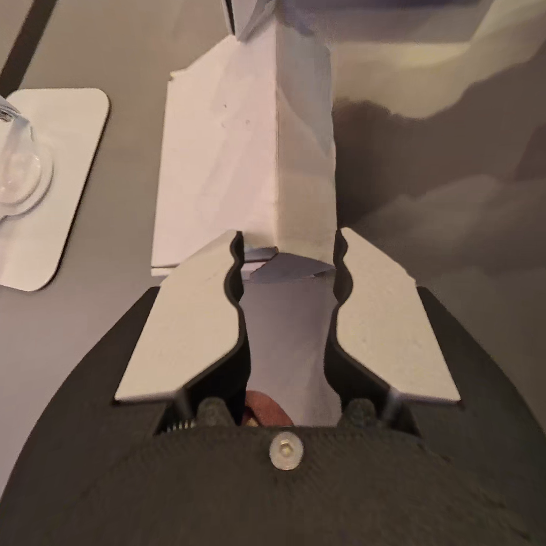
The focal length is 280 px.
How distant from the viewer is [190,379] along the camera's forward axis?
2.64 inches

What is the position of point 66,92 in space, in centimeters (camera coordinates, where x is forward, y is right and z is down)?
(32.3, -23.3, -20.7)

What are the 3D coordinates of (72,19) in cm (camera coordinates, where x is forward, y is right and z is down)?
(34.7, -24.8, -31.8)

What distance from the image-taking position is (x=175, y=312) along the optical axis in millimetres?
85

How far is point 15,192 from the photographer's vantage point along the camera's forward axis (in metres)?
0.310

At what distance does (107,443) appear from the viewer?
58 millimetres

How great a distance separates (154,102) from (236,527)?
344mm

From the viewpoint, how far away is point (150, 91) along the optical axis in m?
0.291

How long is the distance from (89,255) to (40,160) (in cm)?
13.0

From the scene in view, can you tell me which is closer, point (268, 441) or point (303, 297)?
point (268, 441)

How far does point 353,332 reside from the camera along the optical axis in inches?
2.98

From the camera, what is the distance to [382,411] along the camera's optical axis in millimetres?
65

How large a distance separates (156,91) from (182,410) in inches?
12.94

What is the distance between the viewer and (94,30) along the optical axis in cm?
33.2

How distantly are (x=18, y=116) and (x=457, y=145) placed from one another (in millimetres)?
444

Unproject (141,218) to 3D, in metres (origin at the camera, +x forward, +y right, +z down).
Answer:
(0.270, -0.122, -0.053)

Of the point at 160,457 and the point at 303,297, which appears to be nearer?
the point at 160,457

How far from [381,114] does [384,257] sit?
0.565 ft

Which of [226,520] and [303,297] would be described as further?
[303,297]

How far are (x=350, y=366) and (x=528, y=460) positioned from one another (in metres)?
0.035

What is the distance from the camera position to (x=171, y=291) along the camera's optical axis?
0.302 ft
